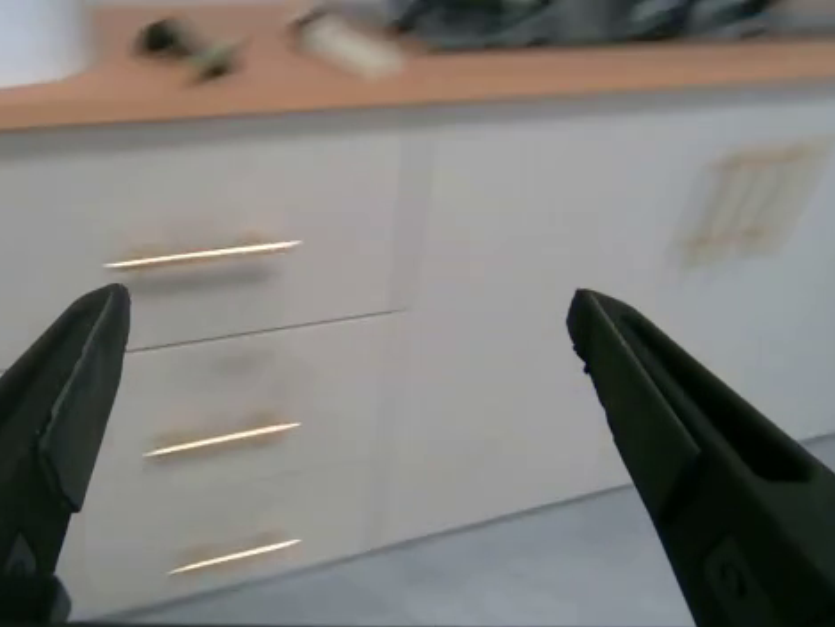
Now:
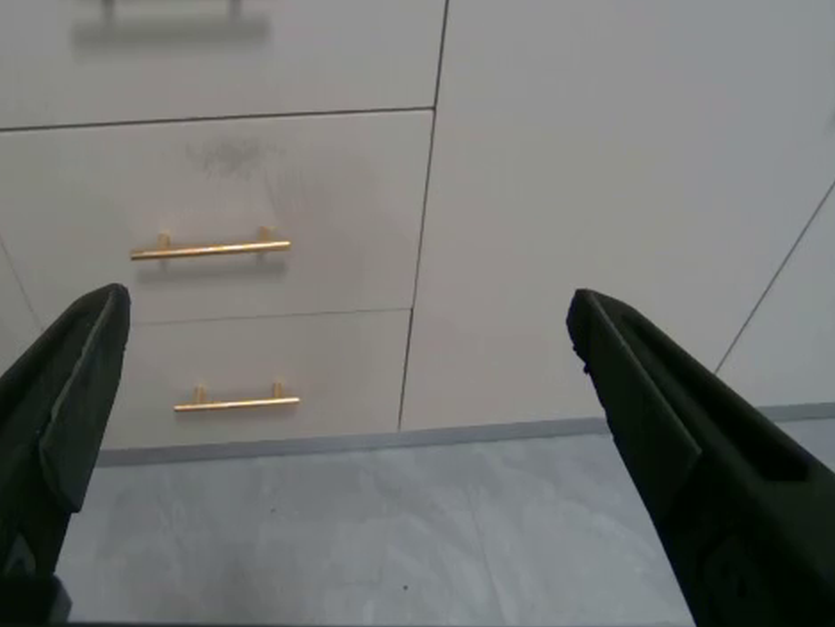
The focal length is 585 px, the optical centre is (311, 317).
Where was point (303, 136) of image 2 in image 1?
[307, 350]
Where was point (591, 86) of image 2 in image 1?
[513, 292]
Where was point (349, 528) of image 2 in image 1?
out of view
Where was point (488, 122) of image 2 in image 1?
[443, 323]
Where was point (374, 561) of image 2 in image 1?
out of view
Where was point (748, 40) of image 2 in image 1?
[610, 254]
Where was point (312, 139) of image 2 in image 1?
[314, 352]
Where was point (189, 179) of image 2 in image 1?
[213, 392]
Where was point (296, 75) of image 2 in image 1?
[304, 311]
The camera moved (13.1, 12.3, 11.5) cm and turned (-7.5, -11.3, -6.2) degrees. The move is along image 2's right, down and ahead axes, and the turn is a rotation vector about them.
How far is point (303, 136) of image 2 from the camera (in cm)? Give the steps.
In image 1: (307, 350)
Lens distortion: small
With the camera's turn undone = (307, 350) rotated by (7.5, 11.3, 6.2) degrees = (424, 279)
Disparity in y = 279 - 136 = 143 px
Pixels from centre = 279 - 317 = -38 px
Depth = (focal length * move down - pixels from centre * move ahead) / disparity = (585 * 12.3 - (-38) * 11.5) / 143 = (7195.5 - (-437)) / 143 = 7632.5 / 143 = 53.4 cm
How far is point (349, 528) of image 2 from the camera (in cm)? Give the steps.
In image 1: out of view, so can't triangulate
Depth: about 77.8 cm
